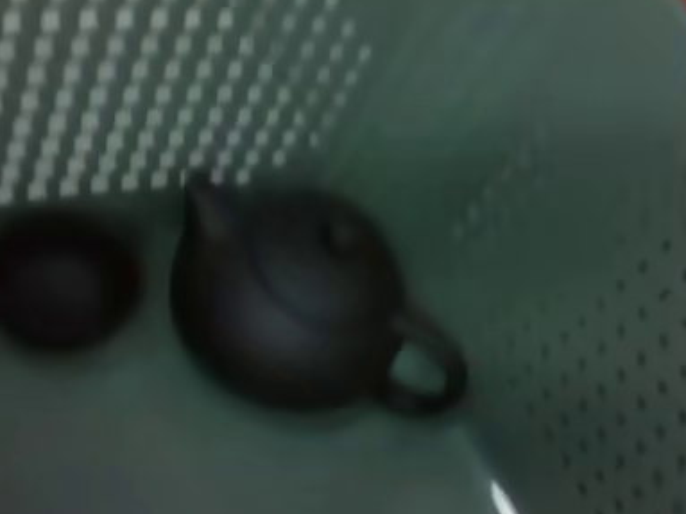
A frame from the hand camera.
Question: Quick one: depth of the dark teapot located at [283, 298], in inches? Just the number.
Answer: 13.0

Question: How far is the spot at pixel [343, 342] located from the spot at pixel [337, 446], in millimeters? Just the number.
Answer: 44

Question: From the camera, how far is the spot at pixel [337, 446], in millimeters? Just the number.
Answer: 363

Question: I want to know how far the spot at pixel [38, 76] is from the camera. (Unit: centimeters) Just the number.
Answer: 29.4

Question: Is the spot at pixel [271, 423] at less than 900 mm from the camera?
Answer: yes

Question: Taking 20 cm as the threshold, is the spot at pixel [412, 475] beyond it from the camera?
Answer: yes

